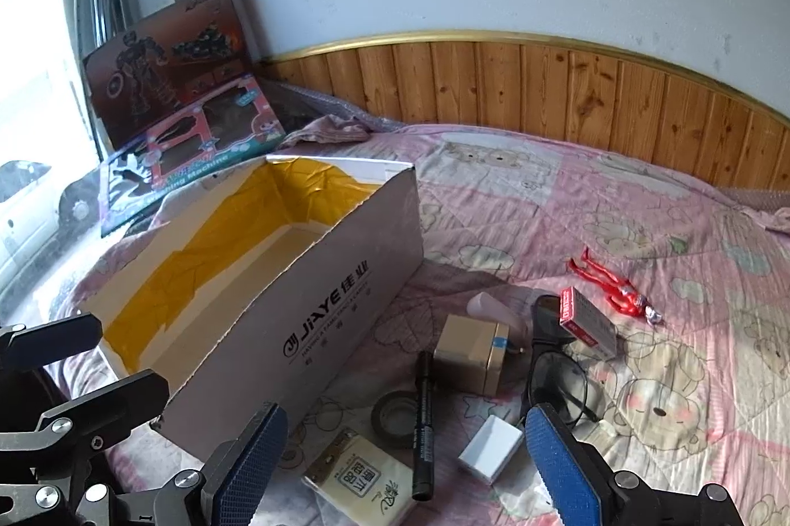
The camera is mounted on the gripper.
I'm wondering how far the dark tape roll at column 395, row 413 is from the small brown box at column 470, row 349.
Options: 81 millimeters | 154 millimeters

81 millimeters

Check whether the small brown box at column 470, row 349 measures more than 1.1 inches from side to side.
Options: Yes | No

Yes

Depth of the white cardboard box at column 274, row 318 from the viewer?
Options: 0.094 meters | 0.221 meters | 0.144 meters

0.221 meters

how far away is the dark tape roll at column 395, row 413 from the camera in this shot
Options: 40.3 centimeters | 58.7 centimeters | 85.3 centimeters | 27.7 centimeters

27.7 centimeters

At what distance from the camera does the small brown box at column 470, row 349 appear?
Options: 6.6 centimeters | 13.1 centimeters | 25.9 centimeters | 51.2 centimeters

25.9 centimeters

